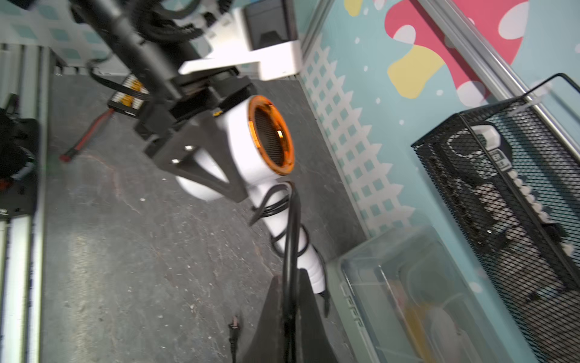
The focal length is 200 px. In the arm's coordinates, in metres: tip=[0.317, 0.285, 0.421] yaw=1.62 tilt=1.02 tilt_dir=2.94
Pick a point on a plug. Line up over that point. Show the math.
Plug: at (233, 323)
Going straight down, the gripper lands at: (212, 293)
Error right in the picture ≈ 0.052 m
Error up in the picture ≈ -0.050 m
Picture right, in the arm's axes = (cos(yaw), sin(yaw)) = (cos(1.62), sin(1.62)) = (-0.049, 0.999)
Picture up, in the arm's axes = (-sin(yaw), cos(yaw)) = (-0.999, -0.049)
Move = error right × picture right + error up × picture up = 0.052 × (-0.049, 0.999) + (-0.050) × (-0.999, -0.049) = (0.047, 0.054) m
New position = tip + move = (0.317, 0.285) + (0.047, 0.054) = (0.364, 0.339) m
Distance to move = √(0.047² + 0.054²) = 0.072 m
Lined up to begin with (within 0.02 m)? 0.072 ≥ 0.02, so no
